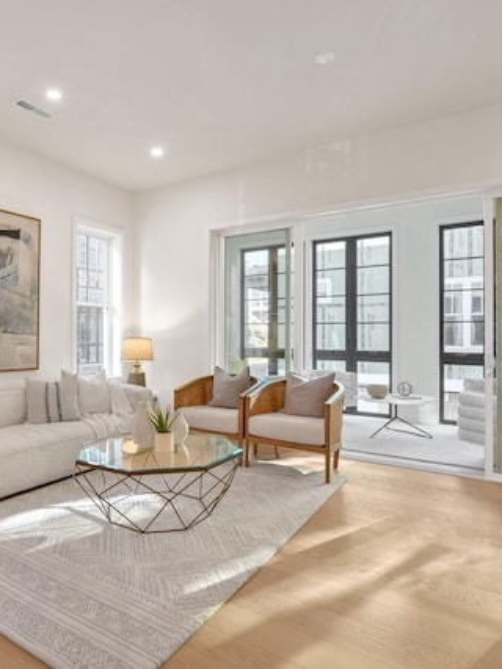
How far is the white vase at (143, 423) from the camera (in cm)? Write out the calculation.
Edges: (138, 401), (148, 449)
Physical span ≈ 32.2 cm
Span in the image = sqrt((148 - 138)^2 + (449 - 401)^2) = 49 px
Focal length ≈ 470 px
Distance from the camera = focal length * physical span / span in the image = 470 * 32.2 / 49 = 308.9 cm
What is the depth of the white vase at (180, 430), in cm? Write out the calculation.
Edges: (181, 411), (177, 445)
Physical span ≈ 22.5 cm
Span in the image = sqrt((181 - 177)^2 + (445 - 411)^2) = 34 px
Distance from the camera = focal length * physical span / span in the image = 470 * 22.5 / 34 = 311.0 cm
